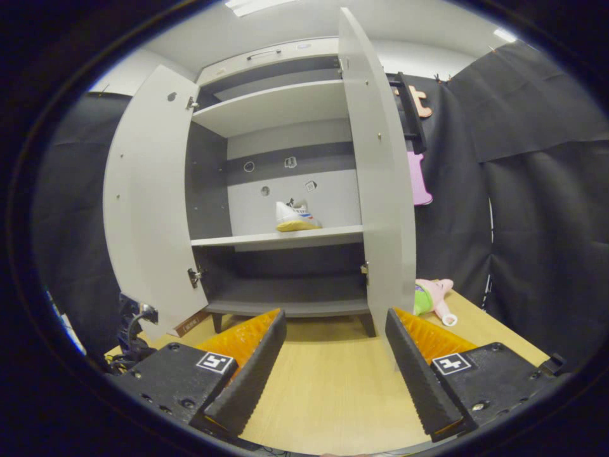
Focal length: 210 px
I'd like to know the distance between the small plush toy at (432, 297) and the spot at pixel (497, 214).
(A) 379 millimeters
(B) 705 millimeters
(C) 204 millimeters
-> B
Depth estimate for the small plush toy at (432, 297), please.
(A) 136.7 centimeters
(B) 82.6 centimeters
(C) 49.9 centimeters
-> C
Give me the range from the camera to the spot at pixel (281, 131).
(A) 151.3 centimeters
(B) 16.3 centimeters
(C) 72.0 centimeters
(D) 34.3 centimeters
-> C
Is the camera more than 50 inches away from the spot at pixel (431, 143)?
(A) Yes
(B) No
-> B
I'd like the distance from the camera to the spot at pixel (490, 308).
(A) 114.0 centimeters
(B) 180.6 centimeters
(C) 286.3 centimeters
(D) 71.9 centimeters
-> D
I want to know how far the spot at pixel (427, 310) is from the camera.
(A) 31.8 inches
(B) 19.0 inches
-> B
